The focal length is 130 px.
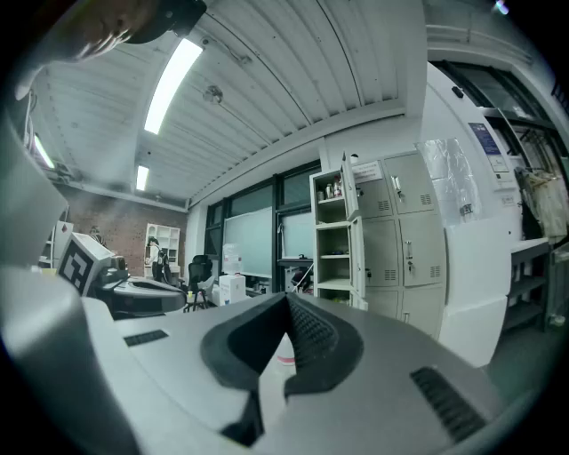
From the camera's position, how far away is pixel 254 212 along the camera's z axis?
262.6 centimetres

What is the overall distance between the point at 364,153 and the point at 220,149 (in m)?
2.219

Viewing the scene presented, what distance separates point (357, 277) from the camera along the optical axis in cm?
70.0

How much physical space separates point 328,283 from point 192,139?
2665mm

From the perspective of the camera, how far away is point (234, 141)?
6.120 feet

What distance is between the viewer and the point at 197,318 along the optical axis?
52 mm

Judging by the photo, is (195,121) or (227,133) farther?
(227,133)

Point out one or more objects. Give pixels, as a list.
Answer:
- lockers (355, 235)

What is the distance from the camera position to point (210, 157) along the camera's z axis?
7.082ft

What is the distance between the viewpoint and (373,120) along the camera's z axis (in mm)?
1246

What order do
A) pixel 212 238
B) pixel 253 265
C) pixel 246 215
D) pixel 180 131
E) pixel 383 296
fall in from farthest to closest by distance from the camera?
pixel 212 238, pixel 246 215, pixel 253 265, pixel 180 131, pixel 383 296

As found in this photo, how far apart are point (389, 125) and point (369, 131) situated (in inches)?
10.61

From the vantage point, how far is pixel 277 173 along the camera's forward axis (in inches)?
93.02

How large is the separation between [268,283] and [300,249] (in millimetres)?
933

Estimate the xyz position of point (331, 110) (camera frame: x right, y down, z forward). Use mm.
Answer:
(565, -1510, 1365)

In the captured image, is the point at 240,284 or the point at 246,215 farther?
the point at 246,215

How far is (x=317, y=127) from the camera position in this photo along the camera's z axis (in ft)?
5.100

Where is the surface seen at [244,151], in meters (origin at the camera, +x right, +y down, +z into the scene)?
(-0.762, -1.335, 2.118)
